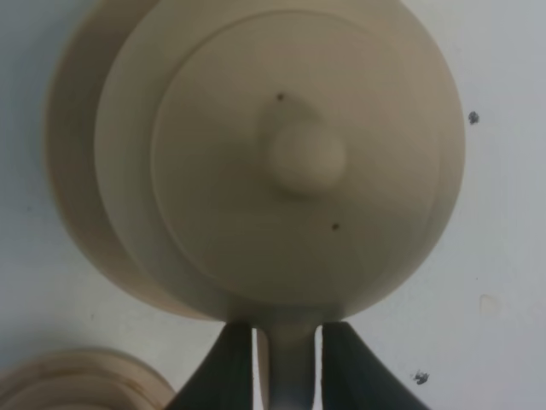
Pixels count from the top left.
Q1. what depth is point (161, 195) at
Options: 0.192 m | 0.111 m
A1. 0.111 m

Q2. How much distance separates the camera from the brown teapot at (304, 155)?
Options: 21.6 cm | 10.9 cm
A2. 10.9 cm

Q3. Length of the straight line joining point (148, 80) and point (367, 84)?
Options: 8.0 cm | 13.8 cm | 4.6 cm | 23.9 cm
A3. 4.6 cm

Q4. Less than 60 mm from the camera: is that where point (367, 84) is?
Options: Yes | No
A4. No

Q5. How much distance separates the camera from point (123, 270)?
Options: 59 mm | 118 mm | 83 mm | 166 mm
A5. 166 mm

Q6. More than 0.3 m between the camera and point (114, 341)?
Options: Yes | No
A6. No

